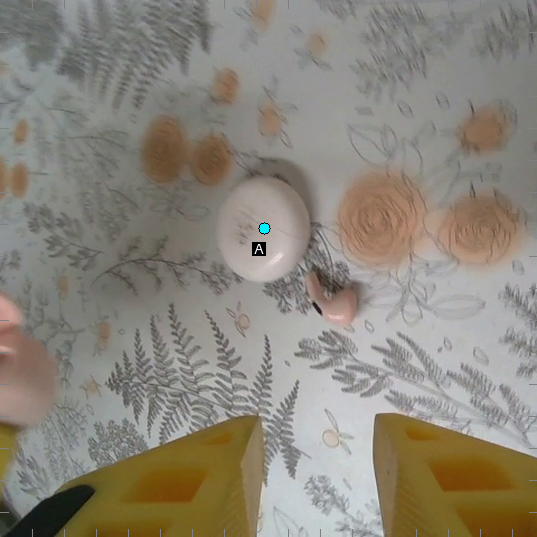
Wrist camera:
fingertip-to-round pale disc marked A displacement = left by 22 millimetres, then up by 4 millimetres, then forward by 117 millimetres
